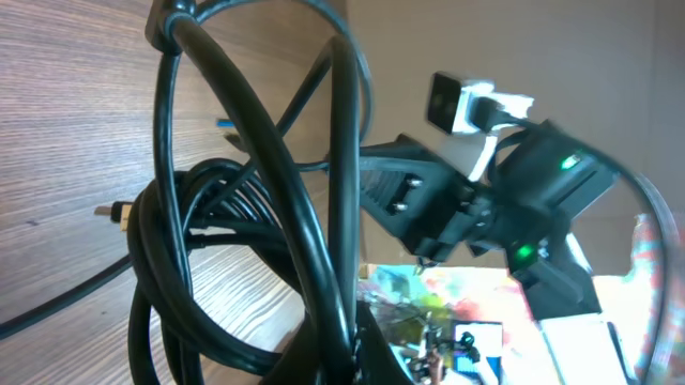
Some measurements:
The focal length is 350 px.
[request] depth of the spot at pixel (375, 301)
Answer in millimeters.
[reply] 2674
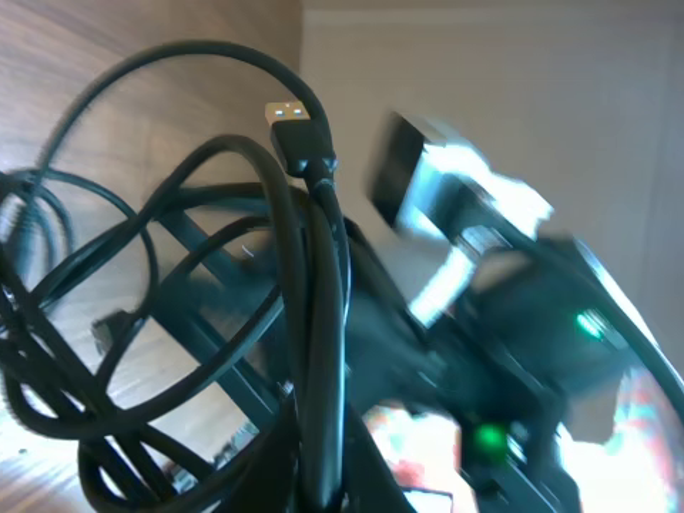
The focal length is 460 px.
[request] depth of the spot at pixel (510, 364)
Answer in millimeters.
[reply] 226
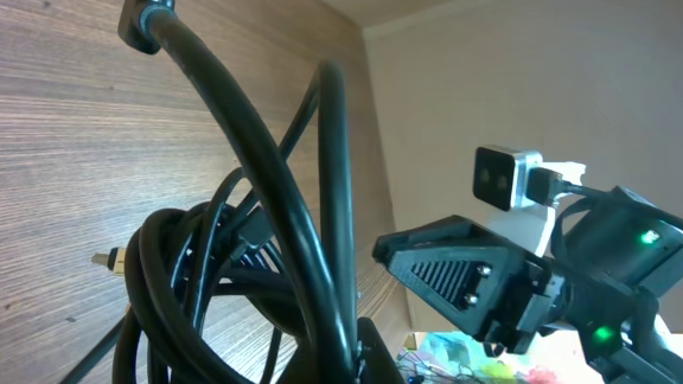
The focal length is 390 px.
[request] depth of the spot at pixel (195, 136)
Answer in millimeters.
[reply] 424
